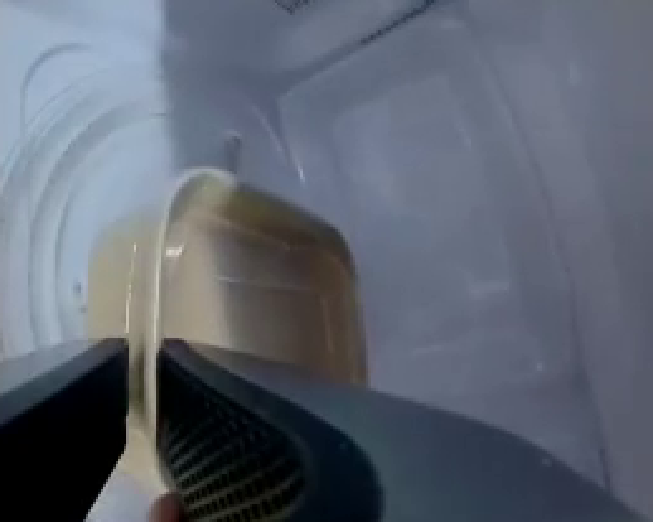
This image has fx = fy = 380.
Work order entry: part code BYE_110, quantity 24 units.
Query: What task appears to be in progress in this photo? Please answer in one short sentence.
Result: A gripper appears to be grasping a container by its rim in order to move it.
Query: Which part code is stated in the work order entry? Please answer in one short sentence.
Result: The stated part code is BYE_110.
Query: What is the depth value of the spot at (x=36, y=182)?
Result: Its depth is about 128 millimeters.
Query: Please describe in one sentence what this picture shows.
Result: The picture shows the dark fingers of a gripper closed around the rim of a yellowish, translucent container within a pale, smooth-walled enclosure.
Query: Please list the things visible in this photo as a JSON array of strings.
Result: ["gripper with two dark fingers", "translucent yellowish container", "pale enclosure with circular ridges on one surface", "fingertip at the lower edge"]
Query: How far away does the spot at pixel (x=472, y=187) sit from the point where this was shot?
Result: 319 millimeters or so.
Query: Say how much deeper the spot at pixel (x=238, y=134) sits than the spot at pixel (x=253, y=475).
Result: Approximately 192 millimeters.
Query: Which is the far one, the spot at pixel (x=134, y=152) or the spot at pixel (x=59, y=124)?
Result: I think the spot at pixel (x=134, y=152).
